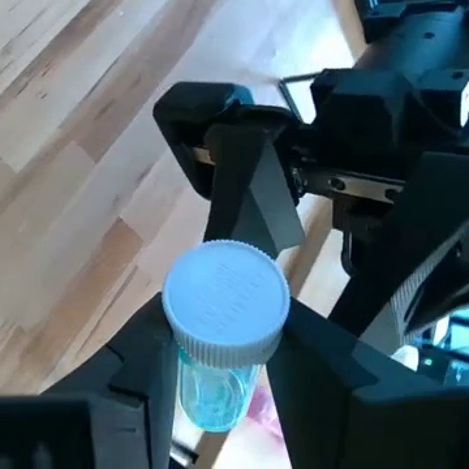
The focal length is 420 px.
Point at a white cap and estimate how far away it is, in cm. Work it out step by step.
Position in the image: (224, 285)
Edges: (226, 241), (226, 368)
Apparent size = 368 - 241 = 127 px
Actual size ≈ 2.8 cm
Depth = focal length × actual size / apparent size = 420 × 2.8 / 127 = 9.3 cm
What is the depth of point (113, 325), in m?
0.380
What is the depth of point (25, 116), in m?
0.302
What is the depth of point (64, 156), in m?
0.327
